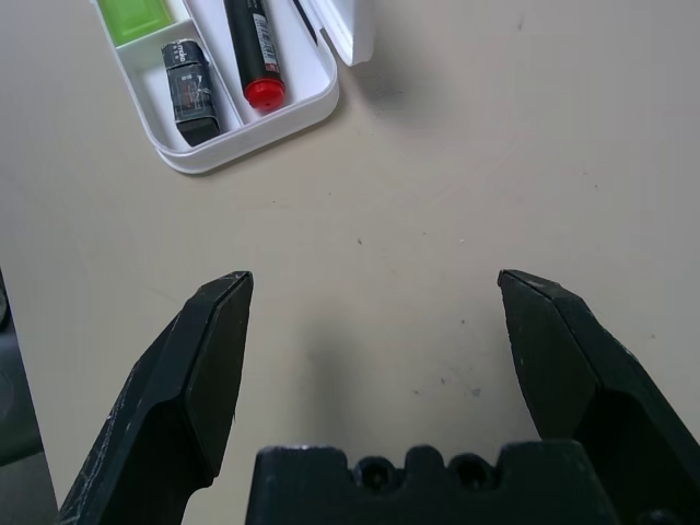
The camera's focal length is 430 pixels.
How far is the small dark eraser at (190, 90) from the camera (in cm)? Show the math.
Physical size ~ 4.6 cm
Endpoints: (181, 41), (201, 142)
Apparent size = sqrt((201 - 181)**2 + (142 - 41)**2) = 103 px
Depth = focal length * physical size / apparent size = 430 * 4.6 / 103 = 19.2 cm
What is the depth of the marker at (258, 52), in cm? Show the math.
Physical size ~ 1.7 cm
Endpoints: (236, 58), (273, 49)
Apparent size = sqrt((273 - 236)**2 + (58 - 49)**2) = 38 px
Depth = focal length * physical size / apparent size = 430 * 1.7 / 38 = 19.2 cm
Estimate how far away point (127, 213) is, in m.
0.18
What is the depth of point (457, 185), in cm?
18.5
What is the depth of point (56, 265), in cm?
17.6
